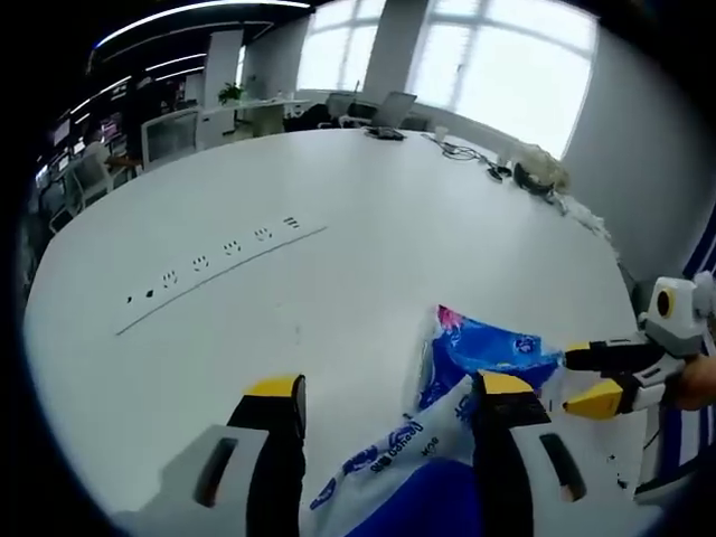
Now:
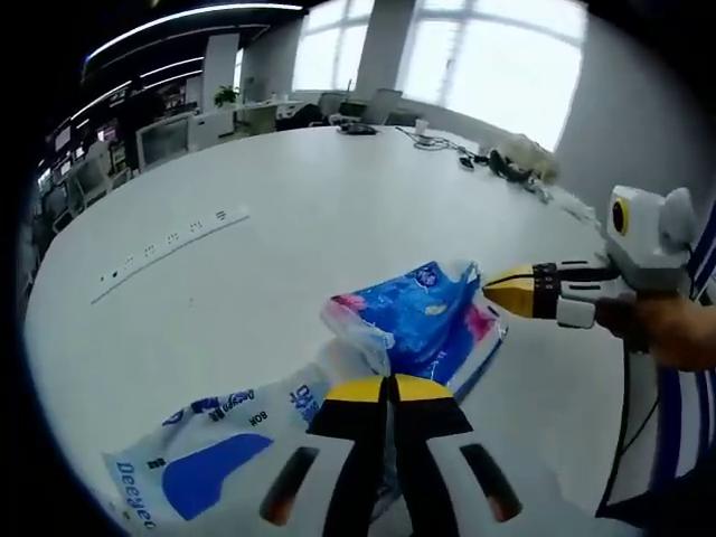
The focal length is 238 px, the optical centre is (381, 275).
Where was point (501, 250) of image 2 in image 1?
[548, 266]
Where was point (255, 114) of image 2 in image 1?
[257, 113]
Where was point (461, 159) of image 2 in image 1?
[489, 170]
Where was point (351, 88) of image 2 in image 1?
[359, 90]
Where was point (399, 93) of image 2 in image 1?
[414, 97]
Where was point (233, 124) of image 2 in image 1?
[234, 123]
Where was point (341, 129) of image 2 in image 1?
[370, 132]
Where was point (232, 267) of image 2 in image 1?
[329, 289]
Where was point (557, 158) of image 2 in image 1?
[565, 167]
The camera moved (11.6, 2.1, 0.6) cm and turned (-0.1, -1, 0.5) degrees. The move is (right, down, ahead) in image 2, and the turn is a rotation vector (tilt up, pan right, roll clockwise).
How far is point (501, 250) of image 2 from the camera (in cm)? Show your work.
In image 1: (548, 266)
Lens distortion: too large to triangulate
Depth by eye ≈ 34.0 cm
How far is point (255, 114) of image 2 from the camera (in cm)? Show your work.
In image 1: (257, 113)
Lens distortion: too large to triangulate
Depth by eye ≈ 247.2 cm
